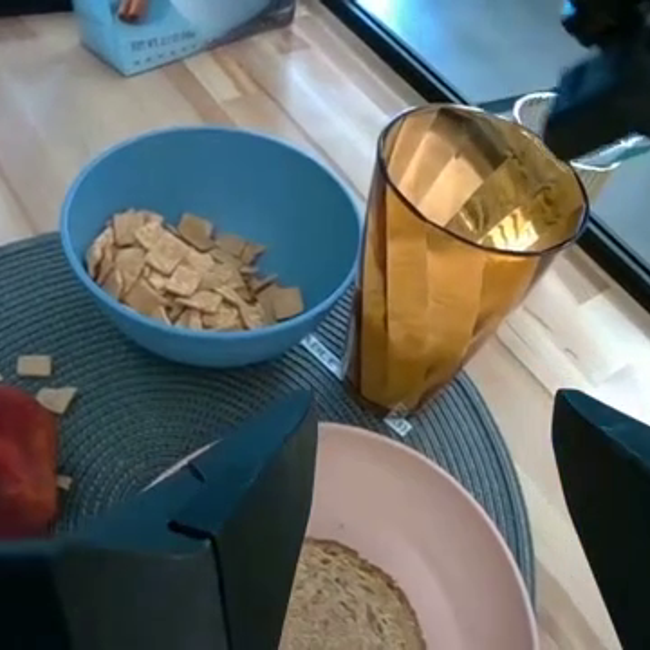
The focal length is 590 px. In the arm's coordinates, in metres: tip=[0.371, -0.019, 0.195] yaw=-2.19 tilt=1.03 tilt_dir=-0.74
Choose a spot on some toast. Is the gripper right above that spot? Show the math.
Toast: at (351, 612)
Going straight down, the gripper lands at: (335, 631)
Error right in the image ≈ 0.006 m
Error up in the image ≈ 0.008 m
Image right, in the arm's axes = (cos(yaw), sin(yaw)) = (cos(-2.19), sin(-2.19)) = (-0.580, -0.814)
Image up, in the arm's axes = (-sin(yaw), cos(yaw)) = (0.814, -0.580)
Move = error right · image right + error up · image up = 0.006 · (-0.580, -0.814) + 0.008 · (0.814, -0.580) = (0.003, -0.010) m
New position = tip + move = (0.371, -0.019) + (0.003, -0.010) = (0.374, -0.029) m
Distance to move = √(0.003² + (-0.010)²) = 0.010 m
Lined up (within 0.02 m)? 0.010 < 0.02, so yes
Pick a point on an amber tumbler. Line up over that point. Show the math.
Amber tumbler: at (475, 213)
Going straight down, the gripper lands at: (335, 631)
Error right in the image ≈ 0.045 m
Error up in the image ≈ 0.161 m
Image right, in the arm's axes = (cos(yaw), sin(yaw)) = (cos(-2.19), sin(-2.19)) = (-0.580, -0.814)
Image up, in the arm's axes = (-sin(yaw), cos(yaw)) = (0.814, -0.580)
Move = error right · image right + error up · image up = 0.045 · (-0.580, -0.814) + 0.161 · (0.814, -0.580) = (0.105, -0.130) m
New position = tip + move = (0.371, -0.019) + (0.105, -0.130) = (0.476, -0.149) m
Distance to move = √(0.105² + (-0.130)²) = 0.167 m
Lined up before the move (within 0.02 m)? 0.167 ≥ 0.02, so no
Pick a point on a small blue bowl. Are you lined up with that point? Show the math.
Small blue bowl: at (226, 174)
Going straight down, the gripper lands at: (335, 631)
Error right in the image ≈ -0.087 m
Error up in the image ≈ 0.241 m
Image right, in the arm's axes = (cos(yaw), sin(yaw)) = (cos(-2.19), sin(-2.19)) = (-0.580, -0.814)
Image up, in the arm's axes = (-sin(yaw), cos(yaw)) = (0.814, -0.580)
Move = error right · image right + error up · image up = -0.087 · (-0.580, -0.814) + 0.241 · (0.814, -0.580) = (0.247, -0.069) m
New position = tip + move = (0.371, -0.019) + (0.247, -0.069) = (0.618, -0.088) m
Distance to move = √(0.247² + (-0.069)²) = 0.256 m
Lined up (within 0.02 m)? 0.256 ≥ 0.02, so no
